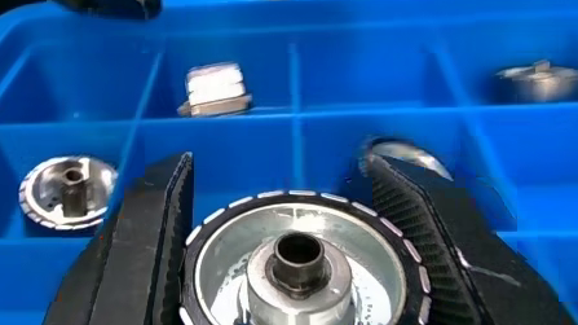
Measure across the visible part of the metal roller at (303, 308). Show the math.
Actual size: about 3.3 cm
Endpoints: (181, 308), (429, 308)
Apparent size = 429 - 181 = 248 px
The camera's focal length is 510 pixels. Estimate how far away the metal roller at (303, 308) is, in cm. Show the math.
Depth = focal length * actual size / apparent size = 510 * 3.3 / 248 = 6.8 cm
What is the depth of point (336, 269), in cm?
7.1
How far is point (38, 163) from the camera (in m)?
0.179
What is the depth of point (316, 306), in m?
0.067
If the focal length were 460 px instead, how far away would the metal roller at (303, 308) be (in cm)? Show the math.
Depth = focal length * actual size / apparent size = 460 * 3.3 / 248 = 6.1 cm
